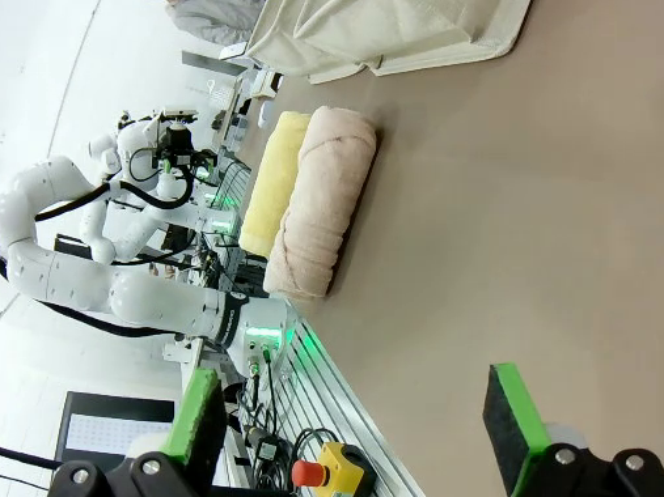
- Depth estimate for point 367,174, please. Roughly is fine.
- In this image, the depth of point 367,174 is roughly 52 centimeters.
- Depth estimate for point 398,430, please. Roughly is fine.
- In this image, the depth of point 398,430 is roughly 34 centimeters.
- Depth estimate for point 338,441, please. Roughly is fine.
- In this image, the depth of point 338,441 is roughly 73 centimeters.
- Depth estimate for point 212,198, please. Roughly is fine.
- In this image, the depth of point 212,198 is roughly 280 centimeters.
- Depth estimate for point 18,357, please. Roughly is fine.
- In this image, the depth of point 18,357 is roughly 383 centimeters.
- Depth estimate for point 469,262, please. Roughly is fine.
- In this image, the depth of point 469,262 is roughly 32 centimeters.
